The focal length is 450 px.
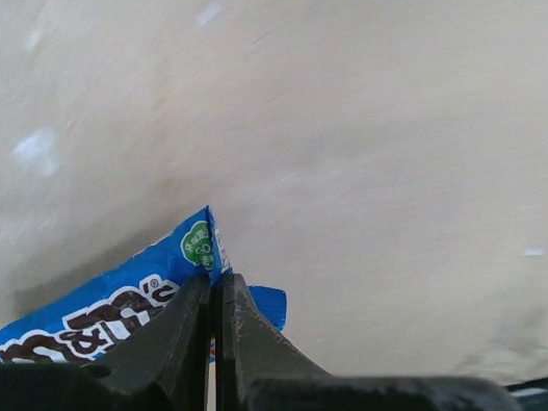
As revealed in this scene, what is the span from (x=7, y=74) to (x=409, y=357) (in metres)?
0.24

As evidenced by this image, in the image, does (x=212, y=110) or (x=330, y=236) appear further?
(x=330, y=236)

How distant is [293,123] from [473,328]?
167 mm

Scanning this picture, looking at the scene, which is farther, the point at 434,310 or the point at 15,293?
the point at 434,310

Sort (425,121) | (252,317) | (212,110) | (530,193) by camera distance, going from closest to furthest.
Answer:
(252,317)
(212,110)
(425,121)
(530,193)

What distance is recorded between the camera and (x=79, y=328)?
16.2 centimetres

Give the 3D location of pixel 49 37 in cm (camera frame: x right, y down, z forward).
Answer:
(-8.1, -6.0, 15.5)

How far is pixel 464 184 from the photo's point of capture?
0.736 ft

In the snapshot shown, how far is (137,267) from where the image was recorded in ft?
0.49

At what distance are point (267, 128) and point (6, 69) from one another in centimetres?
10.2

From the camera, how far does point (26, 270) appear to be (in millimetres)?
185

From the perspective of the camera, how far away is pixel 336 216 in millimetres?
213

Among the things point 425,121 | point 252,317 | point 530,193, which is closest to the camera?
point 252,317

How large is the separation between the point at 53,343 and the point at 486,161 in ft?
0.69

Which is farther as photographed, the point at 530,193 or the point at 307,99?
the point at 530,193

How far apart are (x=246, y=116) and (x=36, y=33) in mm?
83

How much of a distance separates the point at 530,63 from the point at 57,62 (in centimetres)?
20.1

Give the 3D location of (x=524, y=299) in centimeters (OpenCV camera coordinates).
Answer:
(14.3, 5.4, 26.5)

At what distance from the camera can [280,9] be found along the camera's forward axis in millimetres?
172

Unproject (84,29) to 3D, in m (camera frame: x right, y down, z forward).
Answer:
(-0.069, -0.064, 0.157)

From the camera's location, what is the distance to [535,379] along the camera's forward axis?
0.29 meters

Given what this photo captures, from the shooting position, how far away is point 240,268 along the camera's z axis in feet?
0.69

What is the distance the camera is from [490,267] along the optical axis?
0.25 m
